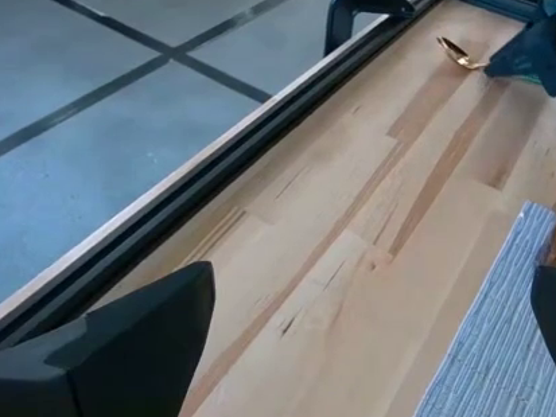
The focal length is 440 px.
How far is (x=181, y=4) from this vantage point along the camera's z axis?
8.121 feet

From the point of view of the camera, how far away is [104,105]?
1.895 meters

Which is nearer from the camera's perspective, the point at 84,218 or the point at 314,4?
the point at 84,218

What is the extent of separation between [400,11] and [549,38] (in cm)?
20.6

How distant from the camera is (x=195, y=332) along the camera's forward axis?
0.099 metres

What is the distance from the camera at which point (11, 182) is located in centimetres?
162.3

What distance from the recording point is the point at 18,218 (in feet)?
4.986

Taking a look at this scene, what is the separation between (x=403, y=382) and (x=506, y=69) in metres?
0.358

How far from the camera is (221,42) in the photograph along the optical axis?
2.236m

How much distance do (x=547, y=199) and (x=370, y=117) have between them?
179 millimetres

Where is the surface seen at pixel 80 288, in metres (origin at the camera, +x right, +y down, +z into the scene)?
(-0.124, 0.051, 0.297)

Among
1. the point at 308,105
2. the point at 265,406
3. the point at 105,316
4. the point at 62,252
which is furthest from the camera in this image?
the point at 62,252

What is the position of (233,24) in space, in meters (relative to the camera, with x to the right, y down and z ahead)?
(-0.224, -0.965, 2.349)

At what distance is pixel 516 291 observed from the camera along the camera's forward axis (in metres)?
0.292

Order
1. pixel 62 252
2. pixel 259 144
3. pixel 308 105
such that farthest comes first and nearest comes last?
pixel 62 252 > pixel 308 105 > pixel 259 144

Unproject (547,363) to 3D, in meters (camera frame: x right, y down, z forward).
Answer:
(0.173, 0.101, 0.257)

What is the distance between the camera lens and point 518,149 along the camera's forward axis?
0.391 metres

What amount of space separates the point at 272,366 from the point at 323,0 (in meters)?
2.660

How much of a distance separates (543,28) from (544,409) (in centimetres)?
32.6

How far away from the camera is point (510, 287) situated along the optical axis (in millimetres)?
294

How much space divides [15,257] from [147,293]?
5.022 feet

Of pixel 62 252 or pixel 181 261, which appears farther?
pixel 62 252

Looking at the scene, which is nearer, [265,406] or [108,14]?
[265,406]
